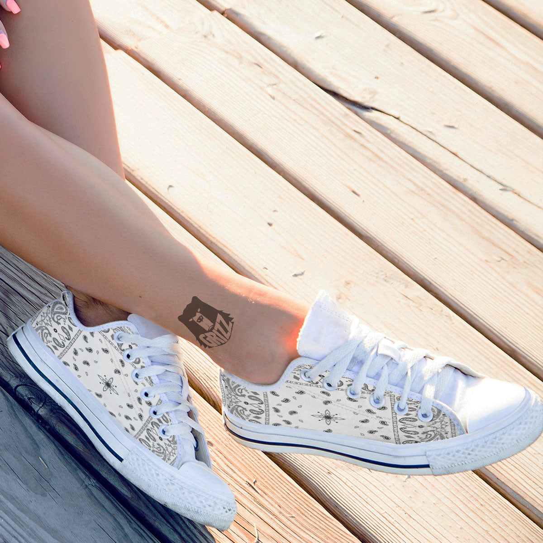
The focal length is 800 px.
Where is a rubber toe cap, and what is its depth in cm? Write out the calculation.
Position in the image: (211, 495)
Edge pixels: (190, 461), (229, 526)
Apparent size = sqrt((229 - 190)^2 + (526 - 461)^2) = 76 px
Physical size ≈ 6.1 cm
Distance = focal length * physical size / apparent size = 800 * 6.1 / 76 = 64.2 cm
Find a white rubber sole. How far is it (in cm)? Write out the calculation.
Position in the image: (117, 437)
Edge pixels: (8, 338), (225, 529)
Apparent size = sqrt((225 - 8)^2 + (529 - 338)^2) = 289 px
Physical size ≈ 23.9 cm
Distance = focal length * physical size / apparent size = 800 * 23.9 / 289 = 66.2 cm
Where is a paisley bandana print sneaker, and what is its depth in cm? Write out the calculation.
Position in the image: (128, 403)
Edge pixels: (43, 309), (232, 519)
Apparent size = sqrt((232 - 43)^2 + (519 - 309)^2) = 283 px
Physical size ≈ 23.5 cm
Distance = focal length * physical size / apparent size = 800 * 23.5 / 283 = 66.4 cm
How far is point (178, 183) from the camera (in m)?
0.84
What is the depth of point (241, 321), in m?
0.64
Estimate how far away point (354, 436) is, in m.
0.68
